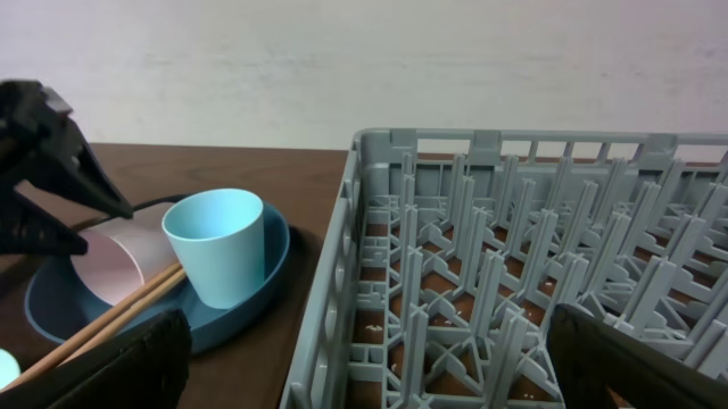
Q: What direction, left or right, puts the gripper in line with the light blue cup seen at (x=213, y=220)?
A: Left, judging by the image.
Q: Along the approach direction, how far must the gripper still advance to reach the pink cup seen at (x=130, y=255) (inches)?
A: About 7.0 inches along the axis.
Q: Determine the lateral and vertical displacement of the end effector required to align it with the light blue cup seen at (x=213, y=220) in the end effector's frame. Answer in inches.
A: Move the gripper 5.0 inches to the left and 2.9 inches down.
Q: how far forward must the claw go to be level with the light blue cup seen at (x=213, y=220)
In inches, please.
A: Around 8.2 inches to go.
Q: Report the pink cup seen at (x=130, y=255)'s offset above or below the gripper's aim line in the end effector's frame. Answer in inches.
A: The gripper's vertical error to the pink cup seen at (x=130, y=255), expressed in its own frame, is 3.5 inches down.
